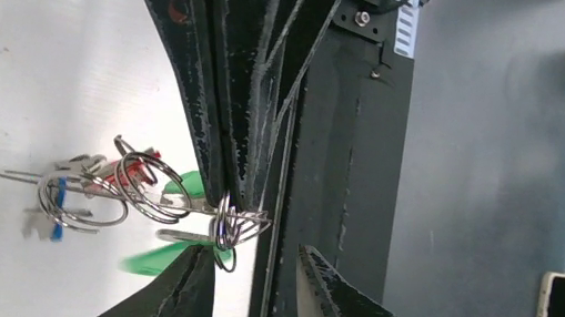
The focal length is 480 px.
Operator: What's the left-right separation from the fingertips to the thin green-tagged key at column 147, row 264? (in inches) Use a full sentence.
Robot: To be in line with the thin green-tagged key at column 147, row 264, the fingertips should slide 3.4 inches to the left.
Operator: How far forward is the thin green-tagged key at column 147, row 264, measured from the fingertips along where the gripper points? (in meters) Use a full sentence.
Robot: Depth-wise, along the approach, the thin green-tagged key at column 147, row 264 lies in front of the fingers by 0.119 meters.
